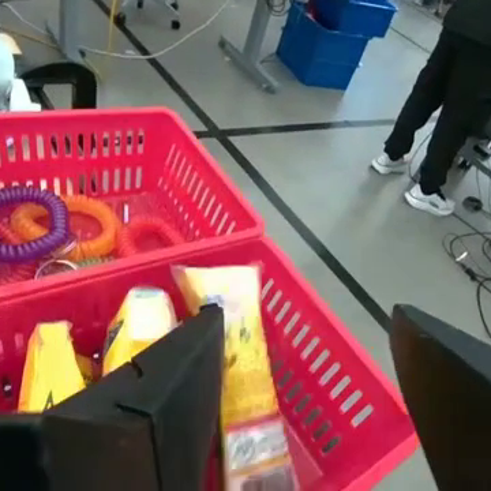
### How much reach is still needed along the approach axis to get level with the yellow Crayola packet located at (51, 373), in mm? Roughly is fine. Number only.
24

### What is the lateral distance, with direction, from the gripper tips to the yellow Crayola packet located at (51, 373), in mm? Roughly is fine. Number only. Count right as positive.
-80

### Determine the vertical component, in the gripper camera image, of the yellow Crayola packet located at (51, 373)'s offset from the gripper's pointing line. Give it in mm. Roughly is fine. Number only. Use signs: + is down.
+33

